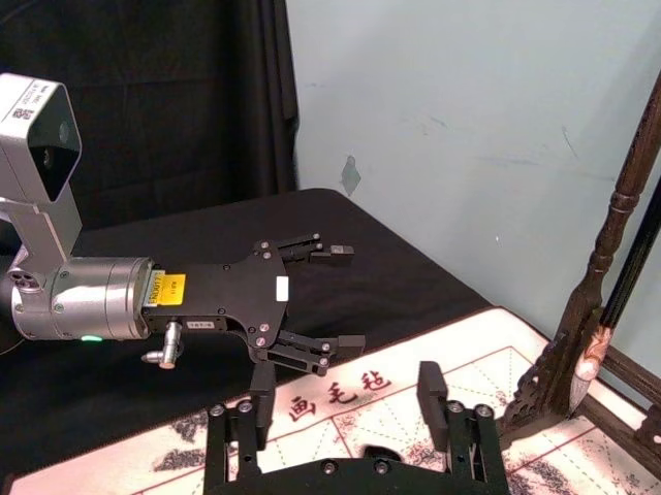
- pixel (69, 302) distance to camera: 25.3 centimeters
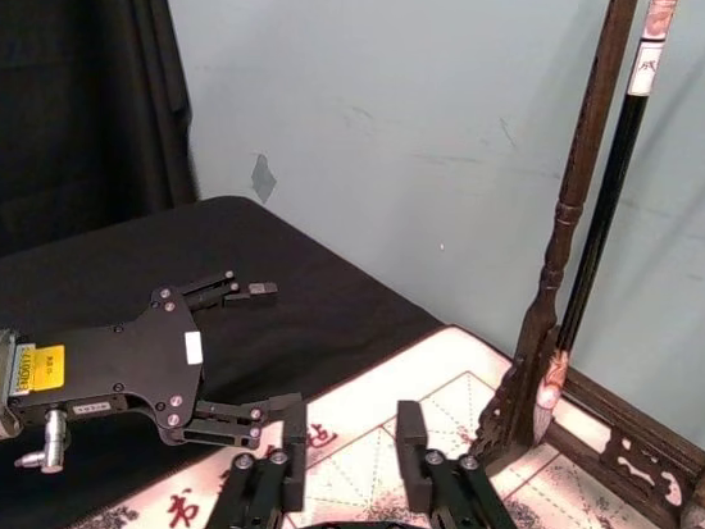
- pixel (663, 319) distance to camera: 35.7 centimeters
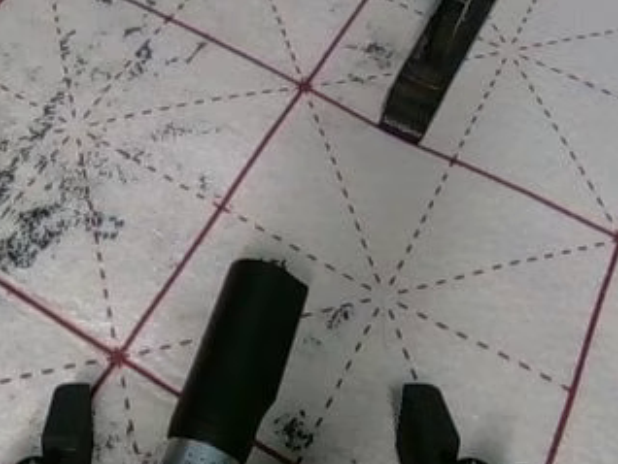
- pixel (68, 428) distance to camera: 14.5 centimeters
